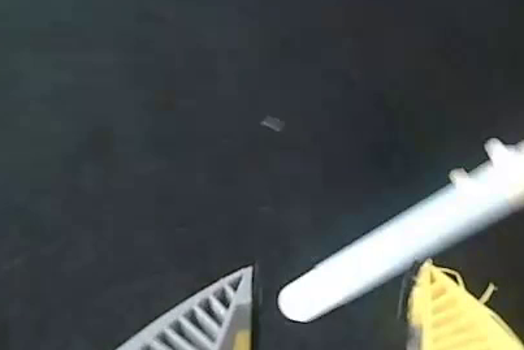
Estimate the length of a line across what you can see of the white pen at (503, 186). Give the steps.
Real size ≈ 2.0 cm
Opposite edges: (485, 150), (516, 209)
Size in pixels = √((516 - 485)² + (209 - 150)²) = 67 px
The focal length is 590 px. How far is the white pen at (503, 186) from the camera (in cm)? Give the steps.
Depth = focal length · real size / size in pixels = 590 · 2.0 / 67 = 17.6 cm
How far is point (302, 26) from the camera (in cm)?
19.7
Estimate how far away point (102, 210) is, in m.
0.200
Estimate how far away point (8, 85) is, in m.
0.213
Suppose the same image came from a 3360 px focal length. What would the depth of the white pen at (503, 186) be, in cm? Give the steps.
Depth = focal length · real size / size in pixels = 3360 · 2.0 / 67 = 100.3 cm
